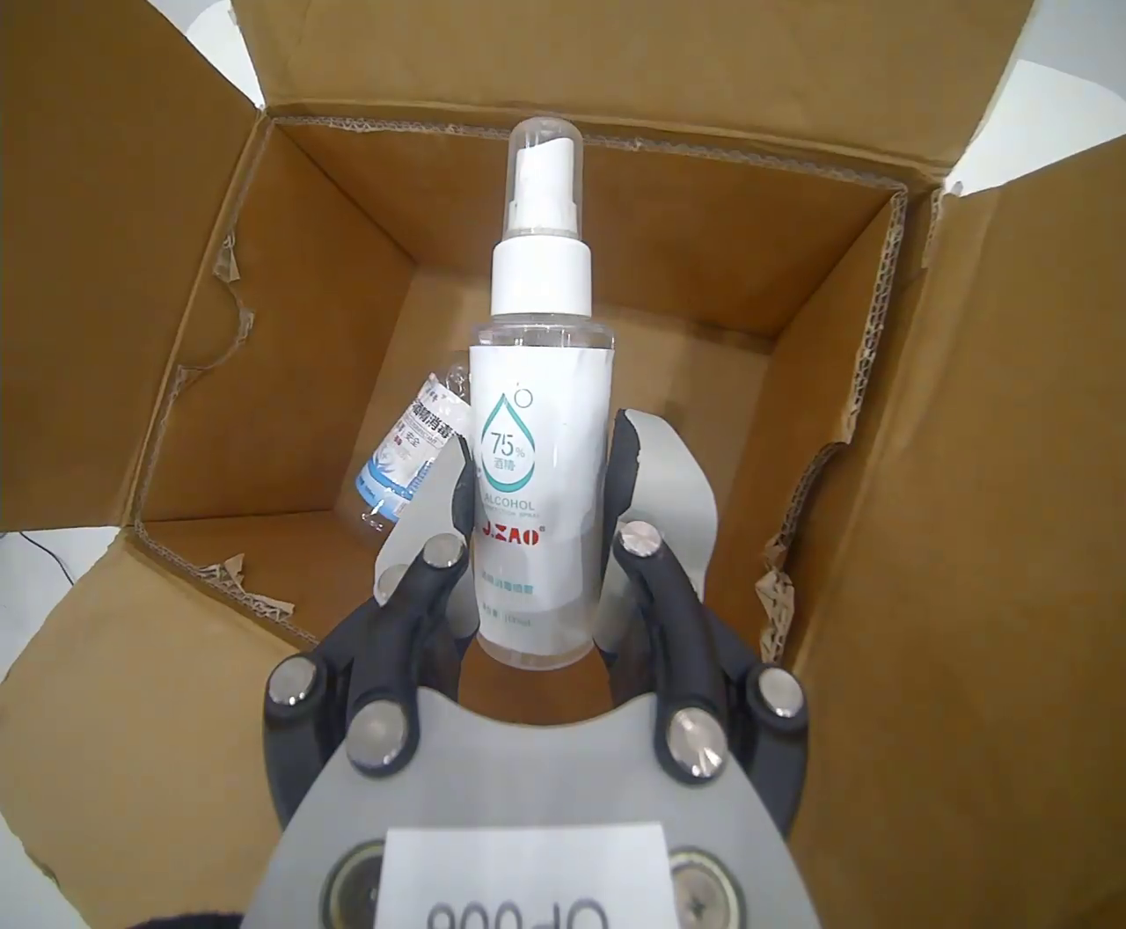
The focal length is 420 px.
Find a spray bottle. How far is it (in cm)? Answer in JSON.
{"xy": [541, 362], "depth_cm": 10.0}
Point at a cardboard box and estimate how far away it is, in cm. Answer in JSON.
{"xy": [232, 291], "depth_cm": 22.4}
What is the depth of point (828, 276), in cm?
18.6
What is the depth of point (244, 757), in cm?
14.4
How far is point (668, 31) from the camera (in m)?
0.125
